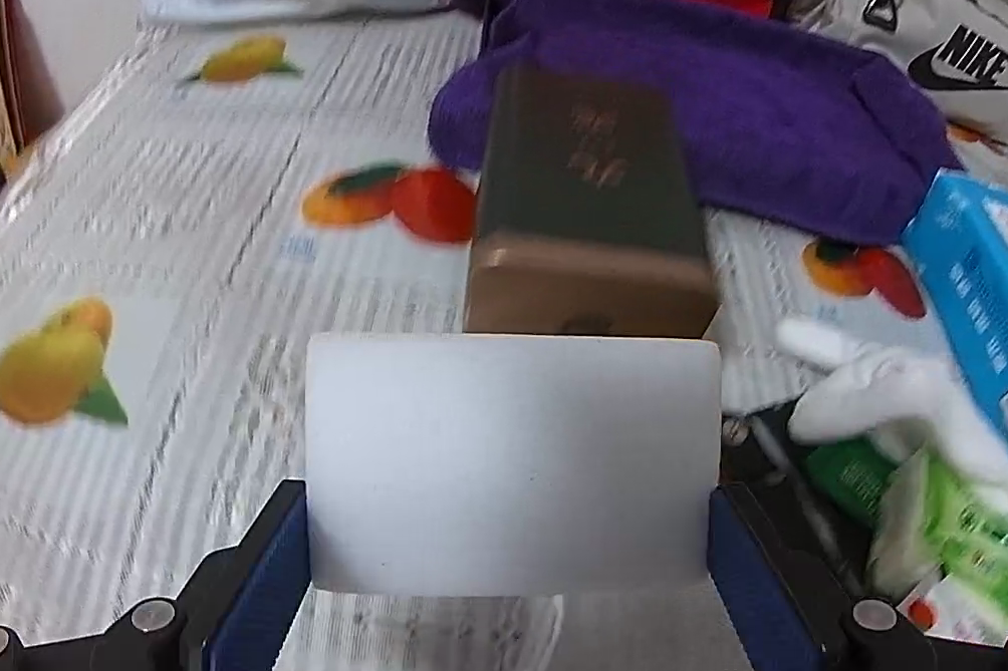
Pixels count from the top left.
Which direction in the image, down or up, should the white foam-like block at pixel (463, 463) be moved toward the purple towel at pixel (798, 128)?

Up

Is the white foam-like block at pixel (463, 463) narrower than 4 inches or not?

Yep

Which direction, right or left, gets the white foam-like block at pixel (463, 463) over to the purple towel at pixel (798, 128)?

Right

i need to know: does the white foam-like block at pixel (463, 463) go farther from the camera or closer to the camera when it's moved to the purple towel at pixel (798, 128)?

Farther

